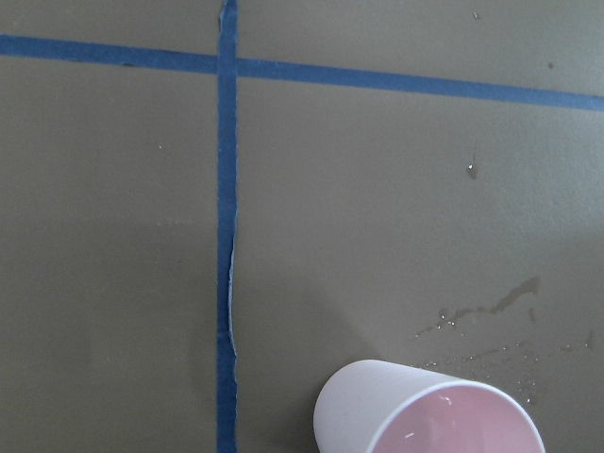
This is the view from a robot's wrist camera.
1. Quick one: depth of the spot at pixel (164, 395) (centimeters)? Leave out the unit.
20.8
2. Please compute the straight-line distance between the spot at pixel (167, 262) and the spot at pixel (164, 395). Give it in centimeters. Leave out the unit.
6.3
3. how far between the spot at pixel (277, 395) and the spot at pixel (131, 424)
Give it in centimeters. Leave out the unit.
6.9
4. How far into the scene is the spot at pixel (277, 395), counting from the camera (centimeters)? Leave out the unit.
22.1
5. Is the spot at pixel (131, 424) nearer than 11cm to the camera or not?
no
